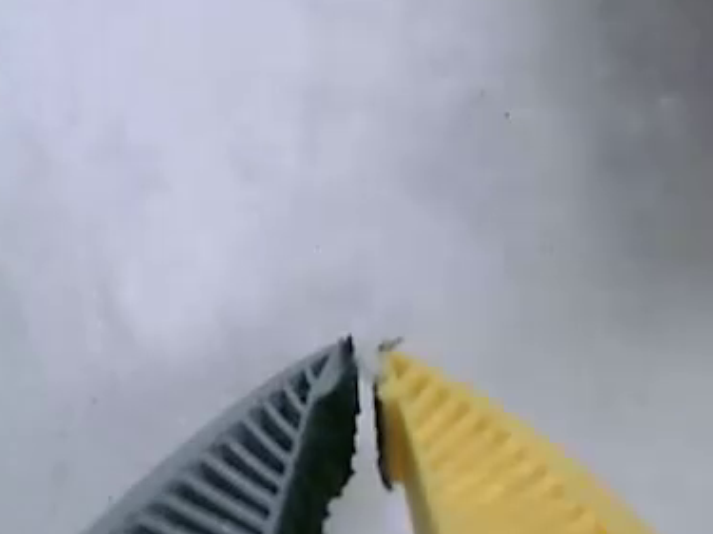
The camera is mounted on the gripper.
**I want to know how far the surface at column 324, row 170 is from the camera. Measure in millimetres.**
Maybe 180 mm.

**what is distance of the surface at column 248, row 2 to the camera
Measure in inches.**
Close to 7.7 in.

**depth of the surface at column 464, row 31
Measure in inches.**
7.2 in, roughly.

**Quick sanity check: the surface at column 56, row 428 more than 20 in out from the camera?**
No.

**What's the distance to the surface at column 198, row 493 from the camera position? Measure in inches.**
About 3.8 in from the camera.

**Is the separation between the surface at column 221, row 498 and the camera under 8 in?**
Yes.

